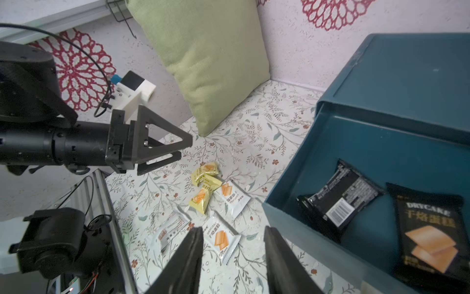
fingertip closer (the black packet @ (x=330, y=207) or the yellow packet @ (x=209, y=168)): black packet
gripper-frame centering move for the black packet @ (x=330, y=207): 10.1 cm right, then 4.4 cm down
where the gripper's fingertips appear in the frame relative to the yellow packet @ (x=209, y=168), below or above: below
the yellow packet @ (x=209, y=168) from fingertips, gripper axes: 6.6 cm left, then 16.5 cm down, then 30.6 cm forward
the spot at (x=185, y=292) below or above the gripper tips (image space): below
